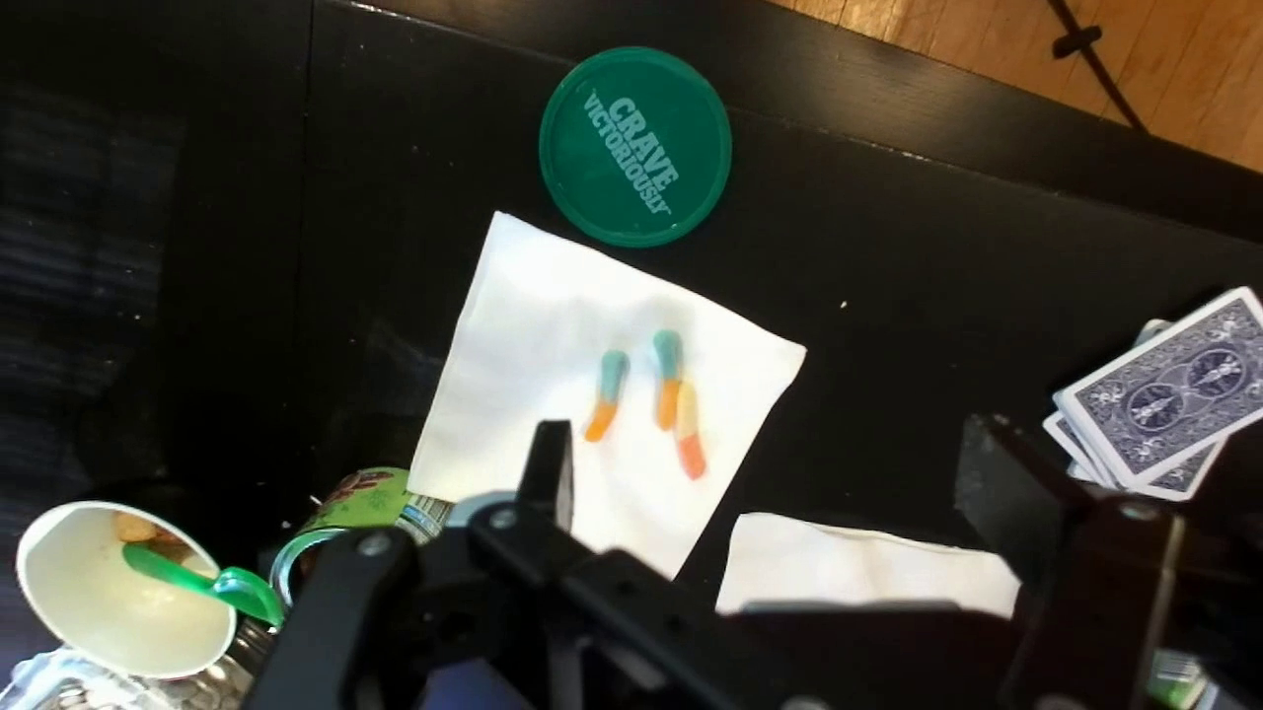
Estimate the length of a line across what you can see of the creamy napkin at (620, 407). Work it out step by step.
Physical span ~ 16.7 cm
Edge pixels: (451, 350), (747, 450)
Span in pixels = sqrt((747 - 451)**2 + (450 - 350)**2) = 312 px
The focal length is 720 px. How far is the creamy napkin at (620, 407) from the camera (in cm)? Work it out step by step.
Depth = focal length * physical span / span in pixels = 720 * 16.7 / 312 = 38.5 cm
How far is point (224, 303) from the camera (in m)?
0.388
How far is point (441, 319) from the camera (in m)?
0.379
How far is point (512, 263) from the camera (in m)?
0.361
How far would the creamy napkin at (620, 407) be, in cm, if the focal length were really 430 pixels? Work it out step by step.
Depth = focal length * physical span / span in pixels = 430 * 16.7 / 312 = 23.0 cm
